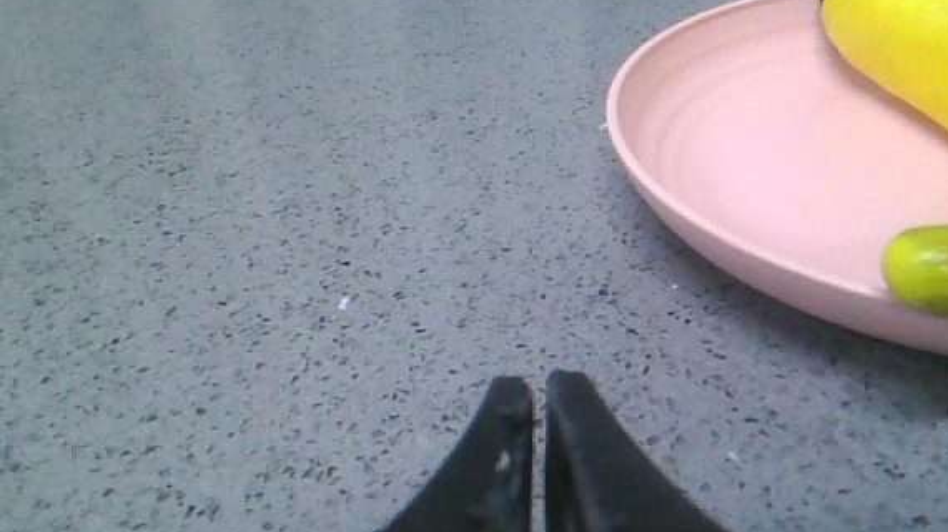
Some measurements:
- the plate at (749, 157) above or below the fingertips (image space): Above.
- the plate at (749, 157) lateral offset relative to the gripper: 7.2 centimetres right.
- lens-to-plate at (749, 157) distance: 26.5 centimetres.
